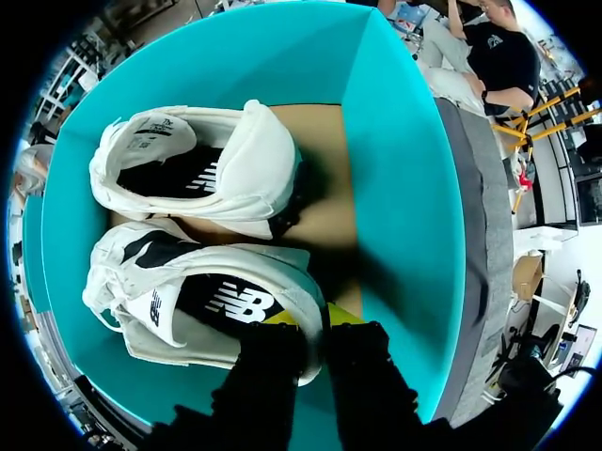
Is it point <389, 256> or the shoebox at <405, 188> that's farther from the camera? Point <389, 256>.
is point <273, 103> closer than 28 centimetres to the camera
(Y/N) Y.
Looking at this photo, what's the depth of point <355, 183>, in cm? 18.7 centimetres.
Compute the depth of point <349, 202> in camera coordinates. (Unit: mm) 196 millimetres.
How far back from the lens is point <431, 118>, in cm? 6.5 centimetres.
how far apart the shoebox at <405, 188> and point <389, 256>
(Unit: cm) 5.1 centimetres.
